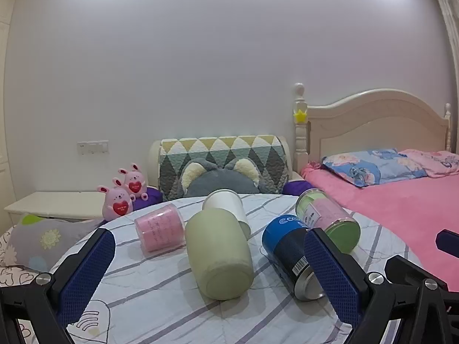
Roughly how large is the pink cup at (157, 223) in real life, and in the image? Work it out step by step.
Actual size ≈ 6.1 cm
Opposite edges: (153, 210), (167, 248)
Size in pixels = √((167 - 153)² + (248 - 210)²) = 40 px
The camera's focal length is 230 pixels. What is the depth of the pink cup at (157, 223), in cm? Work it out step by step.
Depth = focal length × actual size / size in pixels = 230 × 6.1 / 40 = 35.1 cm
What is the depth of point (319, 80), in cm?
121.8
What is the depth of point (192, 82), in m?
1.250
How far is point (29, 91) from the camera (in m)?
1.269
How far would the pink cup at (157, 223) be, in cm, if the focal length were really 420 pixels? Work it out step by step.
Depth = focal length × actual size / size in pixels = 420 × 6.1 / 40 = 64.0 cm
